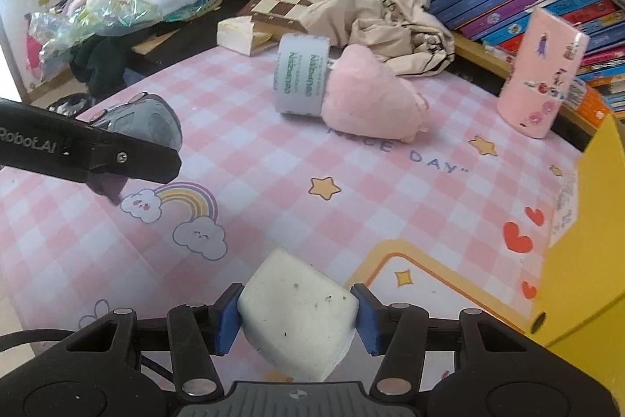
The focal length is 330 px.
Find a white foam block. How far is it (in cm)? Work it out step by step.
Position in the image: (300, 316)
Opposite edges: (269, 361), (324, 275)
Apparent size = sqrt((324 - 269)**2 + (361 - 275)**2) = 102 px
True size ~ 4.0 cm
Distance from the camera = focal length * true size / apparent size = 330 * 4.0 / 102 = 12.9 cm
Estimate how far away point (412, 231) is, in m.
0.247
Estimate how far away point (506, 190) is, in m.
0.283
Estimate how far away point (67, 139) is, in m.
0.089
